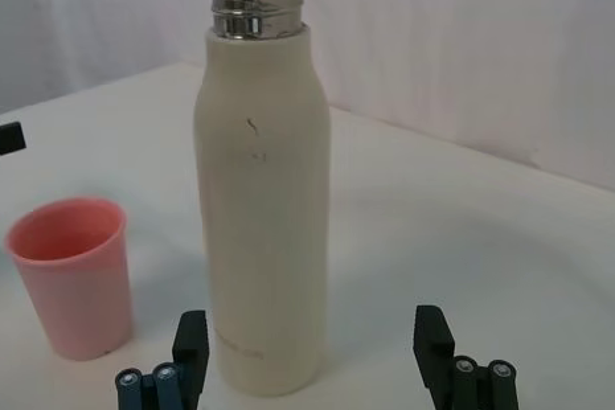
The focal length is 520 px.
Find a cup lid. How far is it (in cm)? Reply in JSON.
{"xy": [72, 273], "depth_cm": 28.4}
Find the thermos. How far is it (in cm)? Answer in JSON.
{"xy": [261, 213], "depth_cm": 24.0}
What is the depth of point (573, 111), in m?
0.491
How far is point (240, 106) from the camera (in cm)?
22.2
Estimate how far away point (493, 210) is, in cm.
47.2
